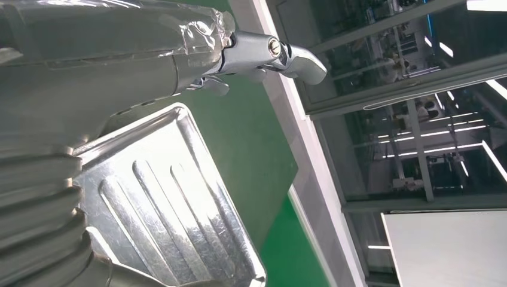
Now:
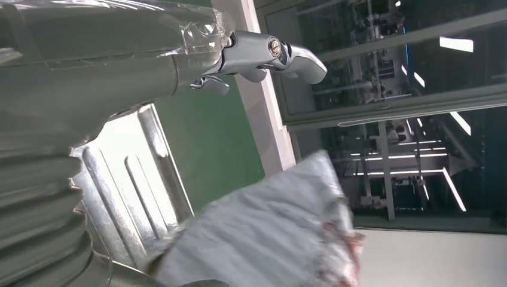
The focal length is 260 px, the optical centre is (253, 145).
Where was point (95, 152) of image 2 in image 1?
[142, 163]
